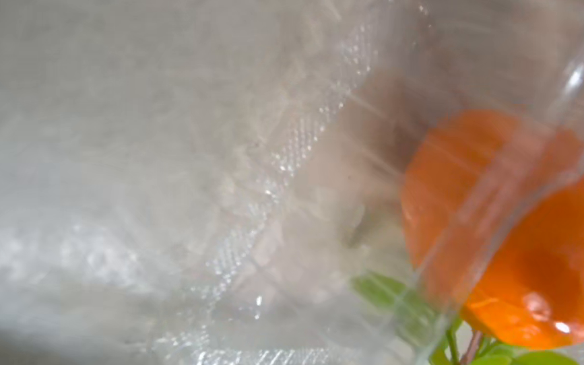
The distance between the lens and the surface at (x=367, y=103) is 4 in.
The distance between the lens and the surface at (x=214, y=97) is 3 in.
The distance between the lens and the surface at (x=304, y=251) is 5 in.
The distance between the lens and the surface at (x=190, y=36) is 3 in.
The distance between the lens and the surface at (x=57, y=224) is 3 in.
